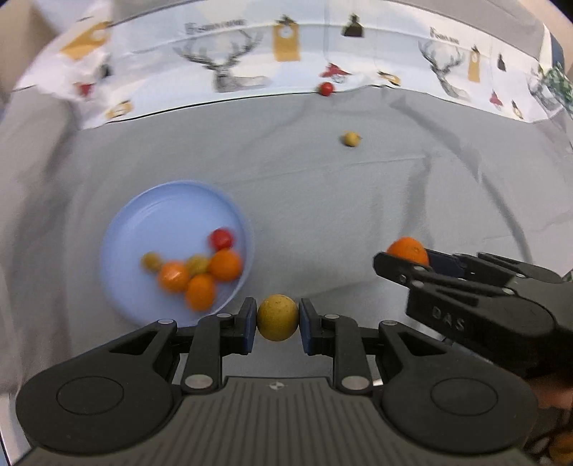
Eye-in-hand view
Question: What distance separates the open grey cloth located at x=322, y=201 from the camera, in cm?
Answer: 37.2 cm.

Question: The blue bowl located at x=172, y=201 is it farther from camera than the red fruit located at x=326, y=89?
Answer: No.

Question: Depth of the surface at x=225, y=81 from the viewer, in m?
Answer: 0.485 m.

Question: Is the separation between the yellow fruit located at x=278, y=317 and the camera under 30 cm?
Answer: Yes.

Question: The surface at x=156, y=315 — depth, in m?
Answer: 0.281 m.

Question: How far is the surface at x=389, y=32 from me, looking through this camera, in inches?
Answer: 18.6 in.

